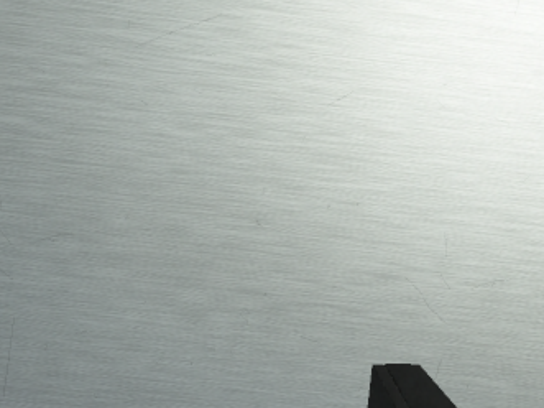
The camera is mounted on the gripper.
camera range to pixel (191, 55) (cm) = 26.8
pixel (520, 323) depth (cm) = 32.1
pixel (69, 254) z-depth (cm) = 28.5
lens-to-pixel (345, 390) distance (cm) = 32.0
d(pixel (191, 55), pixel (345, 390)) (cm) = 15.5
